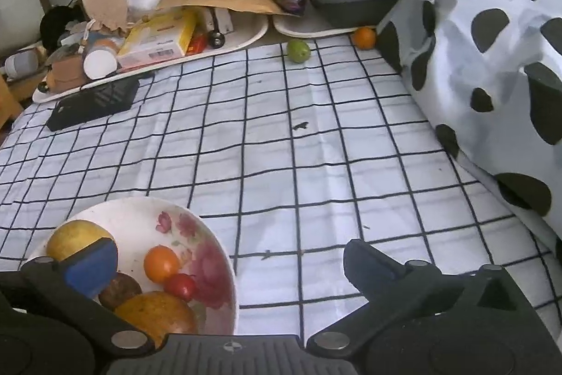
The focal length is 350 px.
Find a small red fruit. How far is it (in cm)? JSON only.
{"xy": [180, 287], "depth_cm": 21.9}
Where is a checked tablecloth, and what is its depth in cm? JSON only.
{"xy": [282, 137], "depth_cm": 32.4}
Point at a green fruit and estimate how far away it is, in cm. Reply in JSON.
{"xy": [298, 50], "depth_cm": 39.3}
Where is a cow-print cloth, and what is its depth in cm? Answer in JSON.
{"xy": [513, 20], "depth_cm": 22.8}
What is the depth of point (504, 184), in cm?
20.6
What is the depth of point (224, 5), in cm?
42.2
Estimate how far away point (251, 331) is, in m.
0.206
